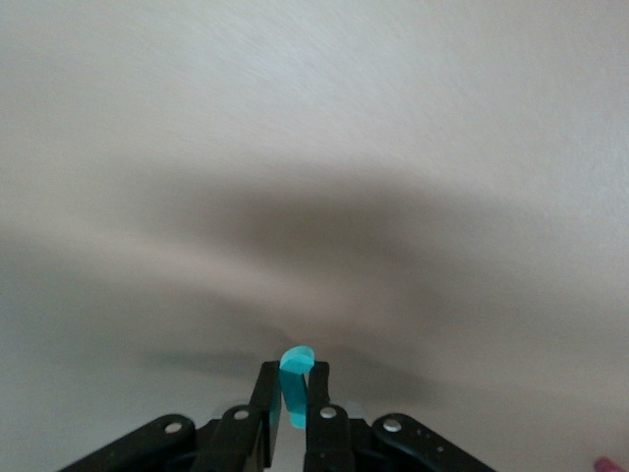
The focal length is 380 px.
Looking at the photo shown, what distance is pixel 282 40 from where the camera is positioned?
137mm

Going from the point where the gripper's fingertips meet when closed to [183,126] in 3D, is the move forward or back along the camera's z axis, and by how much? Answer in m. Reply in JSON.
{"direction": "back", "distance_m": 0.019}

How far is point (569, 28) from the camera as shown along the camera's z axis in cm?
13.4

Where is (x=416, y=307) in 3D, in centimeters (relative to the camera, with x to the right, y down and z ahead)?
(4.3, 2.9, 16.5)

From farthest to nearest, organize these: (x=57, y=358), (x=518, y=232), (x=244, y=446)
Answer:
(x=57, y=358)
(x=518, y=232)
(x=244, y=446)

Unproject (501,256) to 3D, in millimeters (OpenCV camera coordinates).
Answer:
(76, 7, 157)

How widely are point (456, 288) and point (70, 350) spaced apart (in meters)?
0.176

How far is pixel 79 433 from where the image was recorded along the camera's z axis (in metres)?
0.186

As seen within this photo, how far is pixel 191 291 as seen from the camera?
0.164 meters

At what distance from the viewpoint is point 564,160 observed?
0.480 feet

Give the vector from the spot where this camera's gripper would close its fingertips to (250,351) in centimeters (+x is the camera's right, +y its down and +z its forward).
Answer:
(-2.0, -1.2, 0.8)

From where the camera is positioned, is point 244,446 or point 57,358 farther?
point 57,358

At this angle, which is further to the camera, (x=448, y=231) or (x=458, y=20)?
(x=448, y=231)

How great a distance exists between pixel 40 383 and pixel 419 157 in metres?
0.200

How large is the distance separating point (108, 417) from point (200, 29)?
17.9cm

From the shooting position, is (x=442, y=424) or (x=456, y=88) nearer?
(x=456, y=88)

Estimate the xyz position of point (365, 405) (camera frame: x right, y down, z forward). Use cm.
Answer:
(2.2, 7.8, 17.9)

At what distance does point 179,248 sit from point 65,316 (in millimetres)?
64

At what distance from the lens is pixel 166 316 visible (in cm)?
16.8

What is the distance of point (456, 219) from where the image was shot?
15.4 centimetres

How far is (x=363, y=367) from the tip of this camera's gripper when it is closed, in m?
0.033

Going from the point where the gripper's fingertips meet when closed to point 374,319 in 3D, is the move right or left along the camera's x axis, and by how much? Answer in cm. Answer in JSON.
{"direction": "right", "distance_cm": 3.5}

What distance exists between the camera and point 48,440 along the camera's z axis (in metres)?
0.188

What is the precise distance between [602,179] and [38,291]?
240 mm

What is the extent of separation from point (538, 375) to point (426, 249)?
3.23 inches

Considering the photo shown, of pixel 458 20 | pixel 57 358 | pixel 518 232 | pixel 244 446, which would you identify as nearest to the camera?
pixel 244 446

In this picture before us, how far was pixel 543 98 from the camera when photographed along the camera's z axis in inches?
5.53
